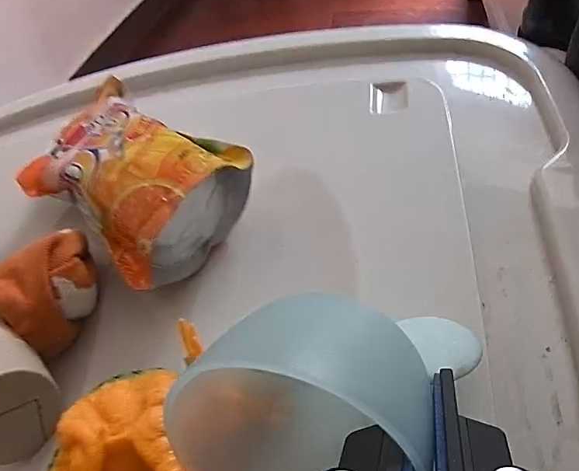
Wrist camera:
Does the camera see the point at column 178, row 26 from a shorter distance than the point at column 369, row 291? no
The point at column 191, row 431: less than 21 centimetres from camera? yes
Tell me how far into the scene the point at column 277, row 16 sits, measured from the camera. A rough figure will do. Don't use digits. one hundred twenty-three centimetres
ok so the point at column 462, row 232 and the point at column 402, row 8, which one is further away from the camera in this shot the point at column 402, row 8
